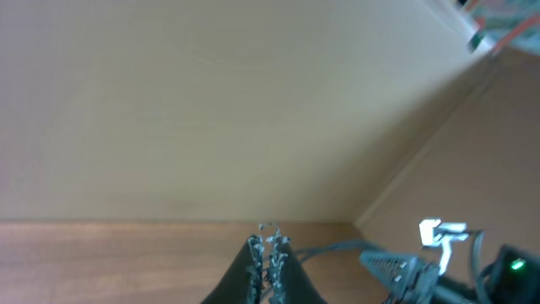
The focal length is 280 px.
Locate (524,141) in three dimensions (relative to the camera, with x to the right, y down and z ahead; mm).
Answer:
(679, -30, 724)

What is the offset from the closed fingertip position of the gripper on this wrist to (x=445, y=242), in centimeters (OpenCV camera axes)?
(25.2, 9.5, 29.3)

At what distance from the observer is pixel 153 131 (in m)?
0.555

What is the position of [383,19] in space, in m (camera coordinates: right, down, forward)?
(0.243, -0.285, 0.584)

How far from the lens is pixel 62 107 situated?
464 millimetres

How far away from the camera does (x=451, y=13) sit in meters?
0.646

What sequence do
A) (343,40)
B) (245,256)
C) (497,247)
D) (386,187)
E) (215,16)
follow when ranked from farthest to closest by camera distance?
(386,187)
(497,247)
(343,40)
(215,16)
(245,256)

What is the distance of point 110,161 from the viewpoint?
56.1 cm

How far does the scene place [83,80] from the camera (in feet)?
1.476

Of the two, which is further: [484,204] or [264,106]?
[484,204]

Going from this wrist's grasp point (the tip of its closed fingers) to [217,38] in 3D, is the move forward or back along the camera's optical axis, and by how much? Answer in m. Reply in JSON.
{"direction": "forward", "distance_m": 0.390}

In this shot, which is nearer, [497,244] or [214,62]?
[214,62]

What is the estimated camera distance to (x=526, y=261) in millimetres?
316

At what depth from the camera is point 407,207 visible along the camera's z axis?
0.948m

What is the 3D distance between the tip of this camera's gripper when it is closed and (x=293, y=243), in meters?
0.829

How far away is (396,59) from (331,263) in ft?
2.088

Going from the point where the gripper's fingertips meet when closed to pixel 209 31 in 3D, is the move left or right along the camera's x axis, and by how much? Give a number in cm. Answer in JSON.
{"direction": "left", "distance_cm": 10.5}

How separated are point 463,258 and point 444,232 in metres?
0.541

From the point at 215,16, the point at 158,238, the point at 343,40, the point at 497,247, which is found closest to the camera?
the point at 215,16

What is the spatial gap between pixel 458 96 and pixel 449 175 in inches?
9.86

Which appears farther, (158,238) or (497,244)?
(497,244)

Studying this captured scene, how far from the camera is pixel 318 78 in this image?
61.9 centimetres

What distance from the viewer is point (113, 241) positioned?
624 millimetres

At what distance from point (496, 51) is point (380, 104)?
1.332 ft

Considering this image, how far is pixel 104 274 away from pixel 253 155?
412 millimetres

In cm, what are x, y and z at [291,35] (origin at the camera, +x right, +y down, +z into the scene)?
(4.1, -22.8, 53.3)

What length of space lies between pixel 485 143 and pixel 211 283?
2.799 ft
